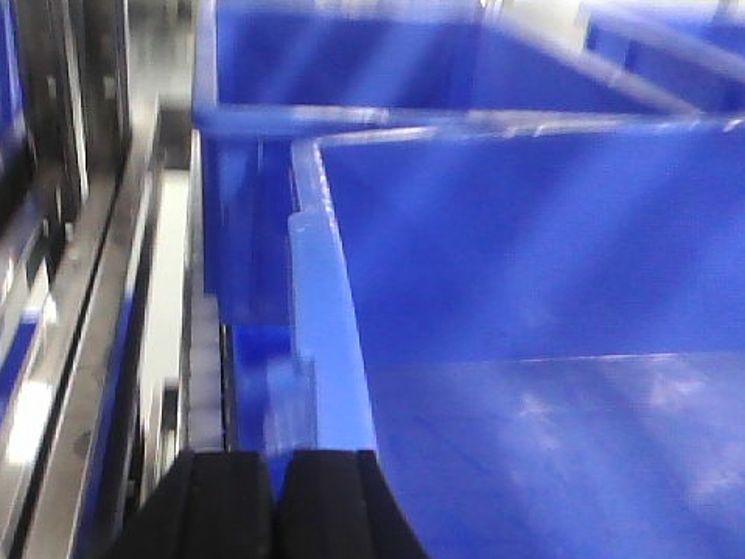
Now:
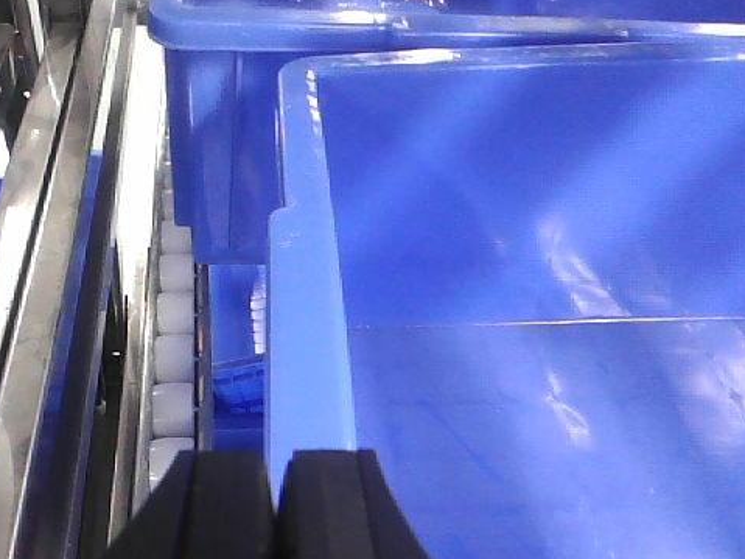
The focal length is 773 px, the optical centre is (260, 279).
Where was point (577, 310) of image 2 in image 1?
[545, 349]
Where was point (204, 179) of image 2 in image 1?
[231, 244]
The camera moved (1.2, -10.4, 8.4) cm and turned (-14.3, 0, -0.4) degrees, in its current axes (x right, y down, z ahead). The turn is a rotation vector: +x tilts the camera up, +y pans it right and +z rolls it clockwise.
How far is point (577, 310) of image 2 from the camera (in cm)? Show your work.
In image 1: (545, 349)
Lens distortion: small
Corrected for the turn = (545, 349) rotated by (14.3, 0, 0.4) degrees = (548, 157)
Disparity in y = 157 - 310 = -153 px
Pixels from centre = 157 - 279 = -122 px
Depth = (focal length · move down - pixels from centre · move ahead) / disparity = (773 · (-10.4) - (-122) · 8.4) / (-153) = (-8039.2 - (-1024.8)) / (-153) = -7014.4 / (-153) = 45.8 cm
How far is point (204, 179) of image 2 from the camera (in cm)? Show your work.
In image 1: (231, 244)
Lens distortion: small
Corrected for the turn = (231, 244) rotated by (14.3, 0, 0.4) degrees = (231, 44)
Disparity in y = 44 - 179 = -135 px
Pixels from centre = 44 - 279 = -235 px
Depth = (focal length · move down - pixels from centre · move ahead) / disparity = (773 · (-10.4) - (-235) · 8.4) / (-135) = (-8039.2 - (-1974)) / (-135) = -6065.2 / (-135) = 44.9 cm
